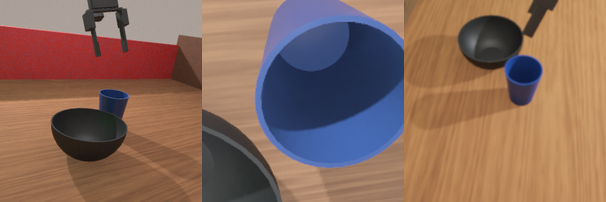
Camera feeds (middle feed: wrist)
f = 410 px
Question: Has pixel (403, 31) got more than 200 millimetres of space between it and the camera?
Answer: yep

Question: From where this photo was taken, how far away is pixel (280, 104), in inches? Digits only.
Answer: 9.7

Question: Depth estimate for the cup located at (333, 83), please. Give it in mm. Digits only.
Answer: 289

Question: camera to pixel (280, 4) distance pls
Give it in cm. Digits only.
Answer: 28.8

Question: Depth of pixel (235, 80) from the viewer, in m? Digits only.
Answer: 0.309

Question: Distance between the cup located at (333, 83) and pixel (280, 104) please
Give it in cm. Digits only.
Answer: 5.7

